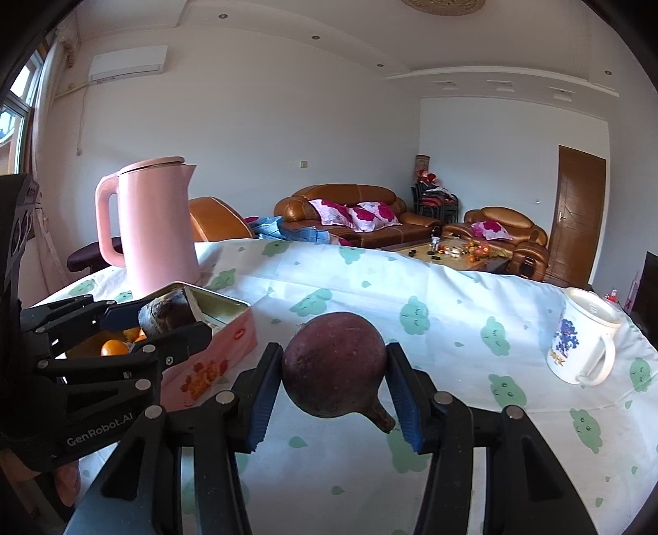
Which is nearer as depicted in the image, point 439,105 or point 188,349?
point 188,349

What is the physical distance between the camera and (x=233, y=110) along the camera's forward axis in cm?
201.8

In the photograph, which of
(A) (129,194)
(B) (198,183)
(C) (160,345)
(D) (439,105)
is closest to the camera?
(C) (160,345)

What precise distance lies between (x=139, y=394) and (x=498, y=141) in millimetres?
4600

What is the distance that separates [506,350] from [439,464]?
0.989 feet

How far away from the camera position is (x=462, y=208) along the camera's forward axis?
374.9cm

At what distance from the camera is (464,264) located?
1.599m

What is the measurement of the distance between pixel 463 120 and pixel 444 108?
0.441 meters

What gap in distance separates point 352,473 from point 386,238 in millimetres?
2559

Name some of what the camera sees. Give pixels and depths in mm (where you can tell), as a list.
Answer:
- purple round fruit (333, 362): 94 mm
- cloud-patterned tablecloth (411, 288): 358 mm
- white printed mug (584, 338)
- tin (222, 354): 220 mm
- tall pink kettle (158, 226): 311 mm

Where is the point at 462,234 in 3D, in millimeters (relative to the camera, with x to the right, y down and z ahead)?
(1729, -644, 2997)

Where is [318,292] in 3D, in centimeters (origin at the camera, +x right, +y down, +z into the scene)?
(-2.0, 1.4, 38.0)

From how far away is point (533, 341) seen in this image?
0.886 ft

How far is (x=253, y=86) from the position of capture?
2.020m

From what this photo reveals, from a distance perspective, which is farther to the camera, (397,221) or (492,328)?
(397,221)

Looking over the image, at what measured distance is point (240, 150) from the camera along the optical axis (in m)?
2.243

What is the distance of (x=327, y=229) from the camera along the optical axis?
7.169 feet

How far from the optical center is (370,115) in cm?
312.9
